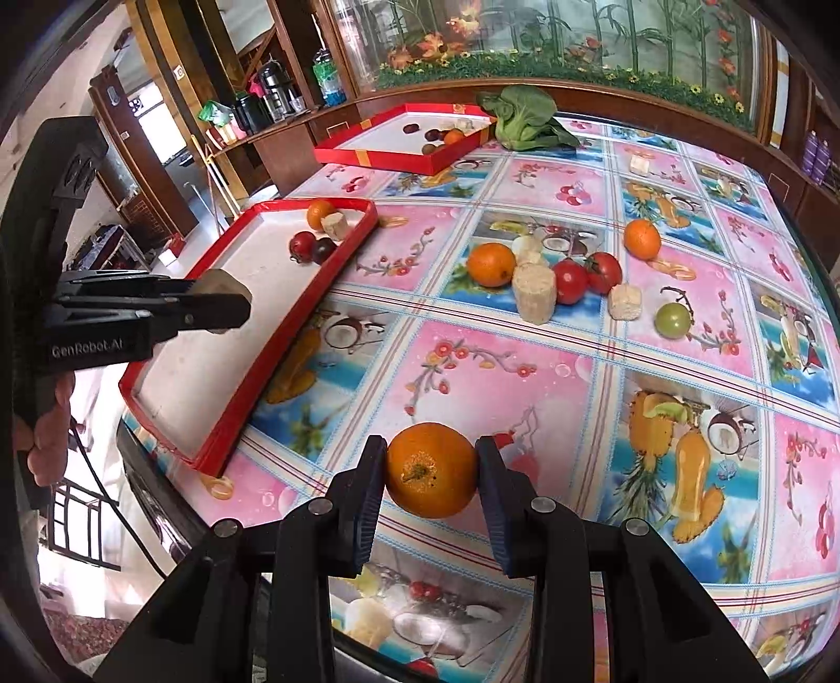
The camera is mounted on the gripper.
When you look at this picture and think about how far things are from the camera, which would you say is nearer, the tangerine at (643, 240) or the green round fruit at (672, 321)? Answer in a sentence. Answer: The green round fruit is in front.
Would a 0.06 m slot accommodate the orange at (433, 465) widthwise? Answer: yes
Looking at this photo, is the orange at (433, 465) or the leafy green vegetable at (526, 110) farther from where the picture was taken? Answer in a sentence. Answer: My answer is the leafy green vegetable.
